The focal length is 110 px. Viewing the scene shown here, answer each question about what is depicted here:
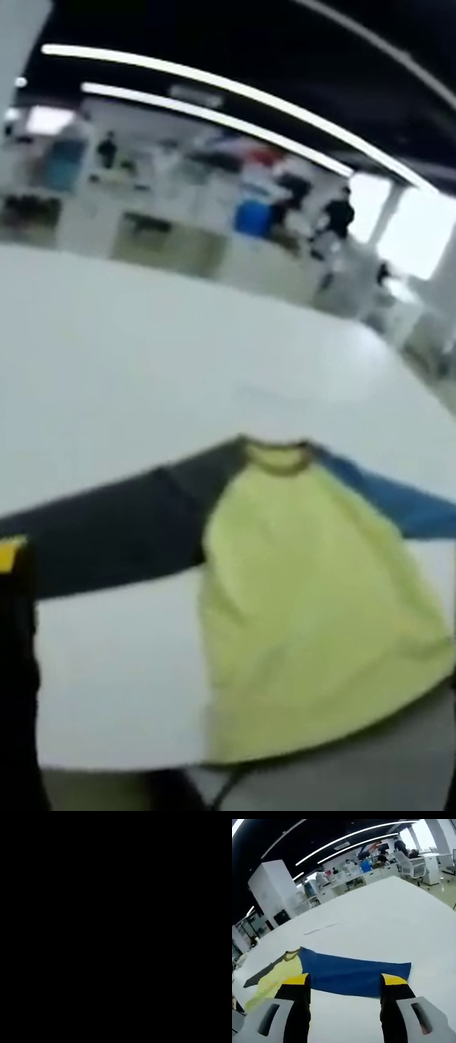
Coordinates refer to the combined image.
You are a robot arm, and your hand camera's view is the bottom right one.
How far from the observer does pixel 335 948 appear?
38.6 cm

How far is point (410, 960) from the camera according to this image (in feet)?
0.686

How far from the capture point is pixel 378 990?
0.192 meters

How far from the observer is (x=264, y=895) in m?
2.523

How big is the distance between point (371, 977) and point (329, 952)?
0.196 meters

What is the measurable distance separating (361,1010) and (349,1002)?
3.4cm

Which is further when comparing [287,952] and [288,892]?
[288,892]

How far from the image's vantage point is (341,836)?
3359mm

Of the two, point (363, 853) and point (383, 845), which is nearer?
point (383, 845)

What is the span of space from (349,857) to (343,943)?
6.195 meters

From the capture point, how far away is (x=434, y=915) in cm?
26.6

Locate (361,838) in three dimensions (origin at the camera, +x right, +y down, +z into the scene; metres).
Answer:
(0.918, -4.898, 4.128)

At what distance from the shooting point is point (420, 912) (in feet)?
1.032

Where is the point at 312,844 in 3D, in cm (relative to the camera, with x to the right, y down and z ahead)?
(-130.0, -353.6, 329.5)

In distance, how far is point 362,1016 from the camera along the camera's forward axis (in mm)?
160

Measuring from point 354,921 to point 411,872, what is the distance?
70.69 inches

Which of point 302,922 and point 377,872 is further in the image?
point 377,872
